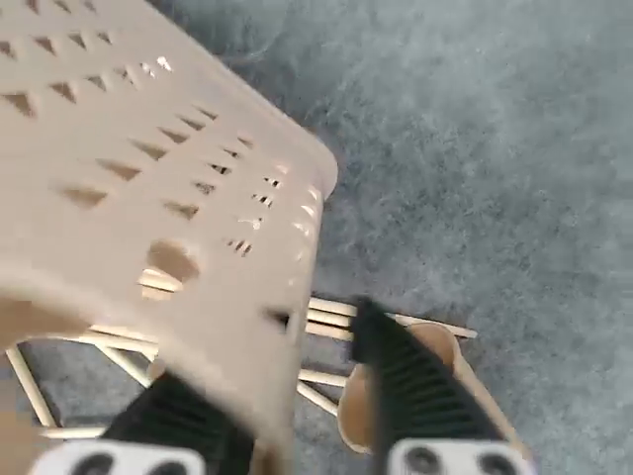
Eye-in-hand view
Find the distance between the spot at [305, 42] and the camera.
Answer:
Somewhere near 22.5cm.
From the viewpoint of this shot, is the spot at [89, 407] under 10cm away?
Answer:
No.
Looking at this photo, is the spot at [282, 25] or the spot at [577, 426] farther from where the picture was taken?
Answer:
The spot at [577, 426] is further.
